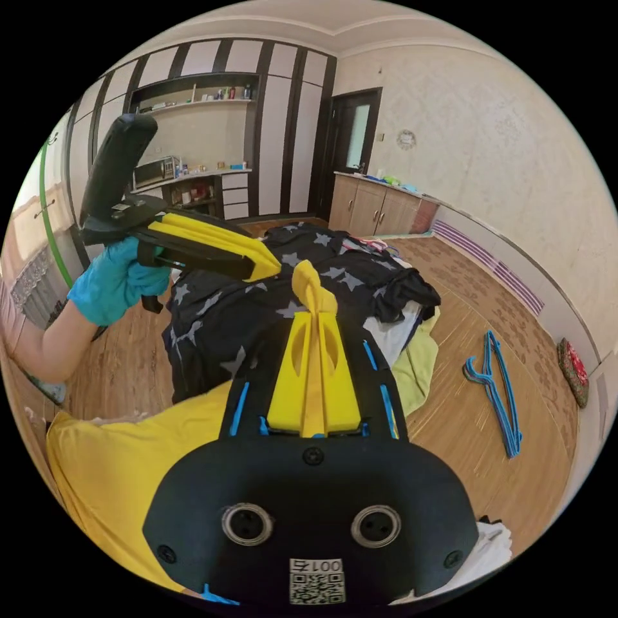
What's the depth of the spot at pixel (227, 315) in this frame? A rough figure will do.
about 37 cm
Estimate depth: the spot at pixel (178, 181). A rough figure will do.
about 180 cm
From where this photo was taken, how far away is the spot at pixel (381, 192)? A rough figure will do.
about 141 cm
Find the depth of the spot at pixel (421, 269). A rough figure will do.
about 85 cm
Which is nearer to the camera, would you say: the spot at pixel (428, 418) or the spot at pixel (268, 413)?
the spot at pixel (268, 413)
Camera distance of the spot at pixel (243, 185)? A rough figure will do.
about 213 cm
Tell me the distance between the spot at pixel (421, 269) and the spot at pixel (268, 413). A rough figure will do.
about 104 cm
